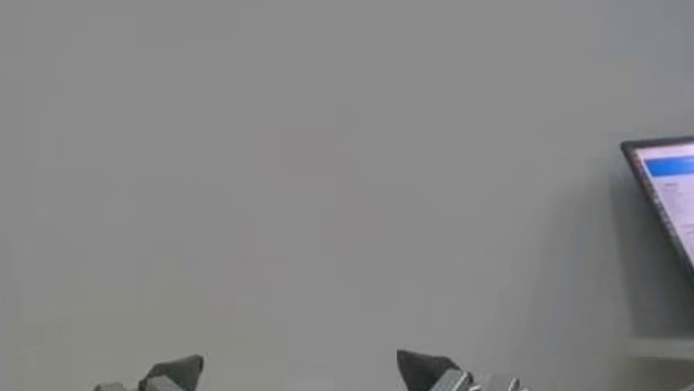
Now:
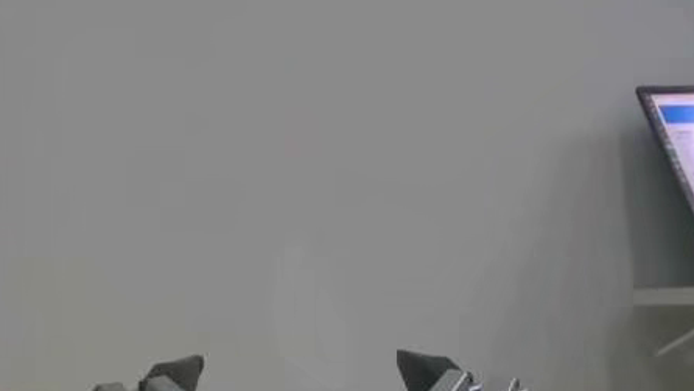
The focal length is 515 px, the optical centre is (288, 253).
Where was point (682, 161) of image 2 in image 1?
[670, 214]
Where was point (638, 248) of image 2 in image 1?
[634, 297]
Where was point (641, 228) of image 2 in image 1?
[636, 277]
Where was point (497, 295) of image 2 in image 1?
[499, 352]
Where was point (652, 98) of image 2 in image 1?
[637, 153]
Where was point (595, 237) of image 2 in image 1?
[591, 289]
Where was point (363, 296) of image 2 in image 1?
[369, 361]
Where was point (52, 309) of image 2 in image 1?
[68, 390]
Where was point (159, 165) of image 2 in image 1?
[166, 245]
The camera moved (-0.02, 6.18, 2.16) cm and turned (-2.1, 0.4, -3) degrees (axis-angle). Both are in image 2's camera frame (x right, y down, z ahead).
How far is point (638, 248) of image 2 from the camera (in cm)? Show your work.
Same point in image 1: (634, 297)
Lens distortion: small
Corrected for the turn = (634, 297) rotated by (2.1, -0.4, 3) degrees = (625, 296)
Disparity in y = 296 - 248 = 48 px
Pixels from centre = 296 - 253 = 43 px
Depth = (focal length * move down - pixels from centre * move ahead) / disparity = (515 * 6.18 - 43 * 2.16) / 48 = (3182.7 - 92.88) / 48 = 3089.82 / 48 = 64.4 cm
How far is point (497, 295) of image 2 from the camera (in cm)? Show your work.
Same point in image 1: (499, 352)
Lens distortion: small
Corrected for the turn = (499, 352) rotated by (2.1, -0.4, 3) degrees = (488, 343)
Disparity in y = 343 - 295 = 48 px
Pixels from centre = 343 - 253 = 90 px
Depth = (focal length * move down - pixels from centre * move ahead) / disparity = (515 * 6.18 - 90 * 2.16) / 48 = (3182.7 - 194.4) / 48 = 2988.3 / 48 = 62.3 cm
